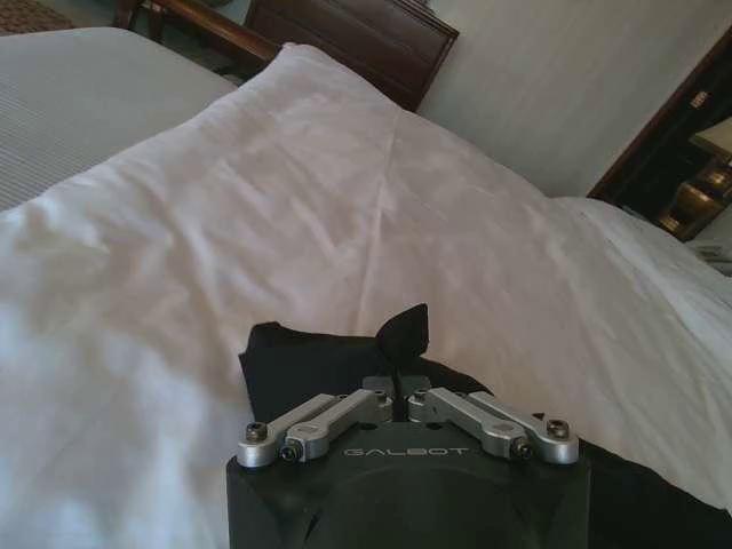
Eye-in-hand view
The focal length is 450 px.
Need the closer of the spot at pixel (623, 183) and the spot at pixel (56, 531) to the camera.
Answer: The spot at pixel (56, 531).
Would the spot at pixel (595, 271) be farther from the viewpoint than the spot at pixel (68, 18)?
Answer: No.
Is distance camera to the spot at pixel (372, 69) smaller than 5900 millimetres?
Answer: Yes.
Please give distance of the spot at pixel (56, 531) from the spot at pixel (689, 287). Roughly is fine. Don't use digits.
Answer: One thousand two hundred sixty-eight millimetres.
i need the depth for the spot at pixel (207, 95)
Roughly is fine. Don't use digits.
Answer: One thousand one hundred eighty-one millimetres.
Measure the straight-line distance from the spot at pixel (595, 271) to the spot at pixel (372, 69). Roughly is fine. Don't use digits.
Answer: Two thousand two hundred forty-nine millimetres.
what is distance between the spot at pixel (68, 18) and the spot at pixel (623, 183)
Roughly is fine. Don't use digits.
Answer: Three thousand six hundred forty-eight millimetres.
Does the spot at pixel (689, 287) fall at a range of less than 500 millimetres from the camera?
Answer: No.
